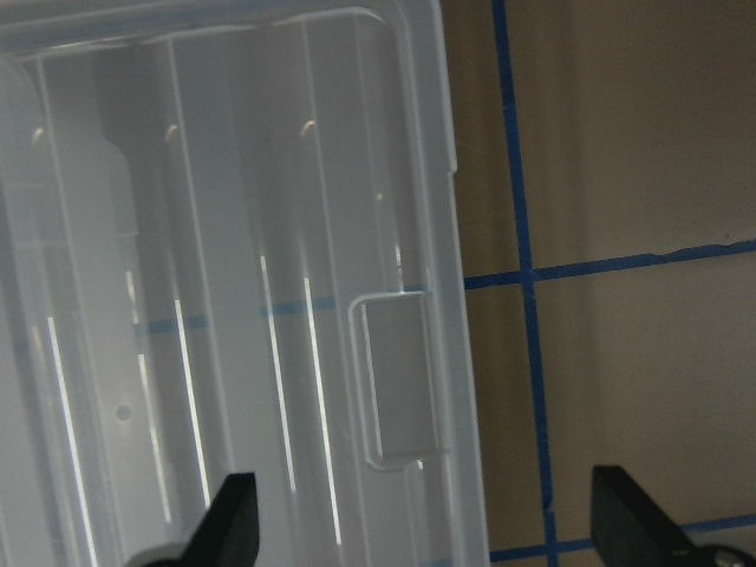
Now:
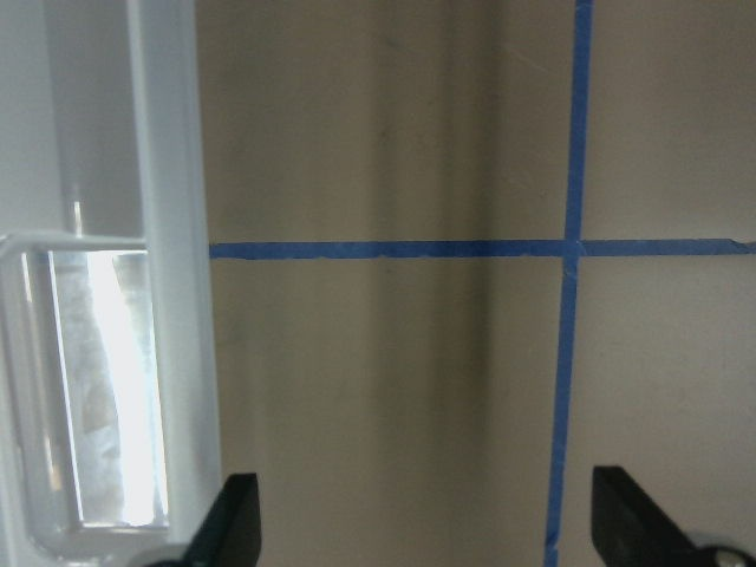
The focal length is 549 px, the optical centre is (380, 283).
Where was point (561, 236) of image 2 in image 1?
[517, 268]
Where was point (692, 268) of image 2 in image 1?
[623, 280]
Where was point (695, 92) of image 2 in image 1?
[601, 152]
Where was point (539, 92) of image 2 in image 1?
[484, 168]
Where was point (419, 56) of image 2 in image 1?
[395, 155]
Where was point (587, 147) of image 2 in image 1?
[526, 201]
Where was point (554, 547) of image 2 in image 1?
[549, 509]
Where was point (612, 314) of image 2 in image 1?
[566, 322]
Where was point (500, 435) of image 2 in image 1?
[494, 423]
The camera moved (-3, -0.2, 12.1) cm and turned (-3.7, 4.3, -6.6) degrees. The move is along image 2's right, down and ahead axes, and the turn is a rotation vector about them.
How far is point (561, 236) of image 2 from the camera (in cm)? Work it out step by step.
In image 1: (517, 268)
Lens distortion: small
With the camera's turn undone = (517, 268) rotated by (3.7, -4.3, 6.6) degrees = (477, 246)
Disparity in x = 477 - 561 = -84 px
Pixels from centre = 477 - 380 = 97 px
Depth = (focal length * move right - pixels from centre * move ahead) / disparity = (549 * (-3) - 97 * 12.1) / (-84) = (-1647 - 1173.7) / (-84) = -2820.7 / (-84) = 33.6 cm
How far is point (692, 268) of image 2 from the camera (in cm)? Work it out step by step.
In image 1: (623, 280)
Lens distortion: small
With the camera's turn undone = (623, 280) rotated by (3.7, -4.3, 6.6) degrees = (576, 270)
Disparity in x = 576 - 692 = -116 px
Pixels from centre = 576 - 380 = 196 px
Depth = (focal length * move right - pixels from centre * move ahead) / disparity = (549 * (-3) - 196 * 12.1) / (-116) = (-1647 - 2371.6) / (-116) = -4018.6 / (-116) = 34.6 cm
